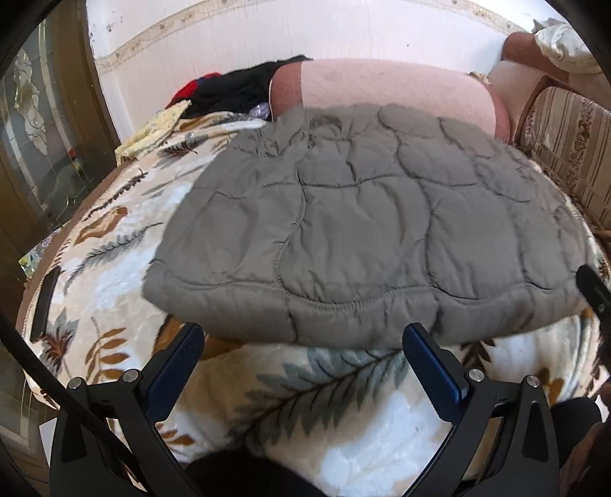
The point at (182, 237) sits 17.9 cm from the camera.
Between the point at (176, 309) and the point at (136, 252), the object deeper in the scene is the point at (136, 252).
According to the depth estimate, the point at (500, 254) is 13.1 cm from the camera.
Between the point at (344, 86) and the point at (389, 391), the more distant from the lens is the point at (344, 86).
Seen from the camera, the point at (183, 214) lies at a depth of 19.9 cm.
